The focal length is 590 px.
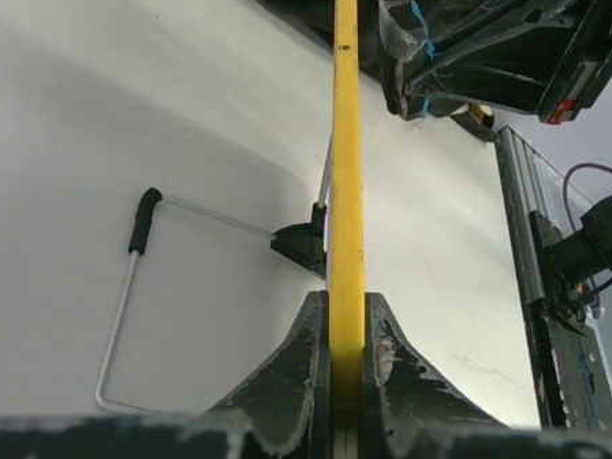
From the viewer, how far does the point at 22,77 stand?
398 millimetres

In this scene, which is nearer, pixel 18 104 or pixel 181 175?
pixel 18 104

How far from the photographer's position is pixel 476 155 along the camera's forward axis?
838 mm

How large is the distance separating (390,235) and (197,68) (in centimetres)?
23.7

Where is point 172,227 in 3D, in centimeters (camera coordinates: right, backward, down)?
(-8.9, -41.0, -0.2)

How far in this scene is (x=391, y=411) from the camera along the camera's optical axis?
0.07 m

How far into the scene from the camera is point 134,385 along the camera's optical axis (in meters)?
0.33

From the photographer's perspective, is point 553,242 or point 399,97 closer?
point 399,97

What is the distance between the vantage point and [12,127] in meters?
0.37

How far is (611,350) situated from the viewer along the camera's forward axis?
2.545ft

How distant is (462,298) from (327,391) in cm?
54.3

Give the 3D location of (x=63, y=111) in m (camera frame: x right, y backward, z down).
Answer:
(-0.159, -0.404, -0.079)

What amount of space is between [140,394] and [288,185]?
9.36 inches

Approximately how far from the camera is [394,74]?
329 millimetres

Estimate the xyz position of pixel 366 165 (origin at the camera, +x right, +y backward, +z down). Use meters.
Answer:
(0.066, -0.622, -0.067)

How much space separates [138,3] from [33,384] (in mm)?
349

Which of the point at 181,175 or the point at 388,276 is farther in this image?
the point at 388,276

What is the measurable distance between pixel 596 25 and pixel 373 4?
1.238 feet

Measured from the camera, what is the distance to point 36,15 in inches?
17.15

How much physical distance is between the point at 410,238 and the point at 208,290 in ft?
0.88

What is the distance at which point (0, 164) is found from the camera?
35.5 cm

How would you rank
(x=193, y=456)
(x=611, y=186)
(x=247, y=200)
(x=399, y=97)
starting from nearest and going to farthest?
(x=193, y=456)
(x=399, y=97)
(x=247, y=200)
(x=611, y=186)

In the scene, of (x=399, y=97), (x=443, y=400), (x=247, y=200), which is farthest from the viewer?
(x=247, y=200)
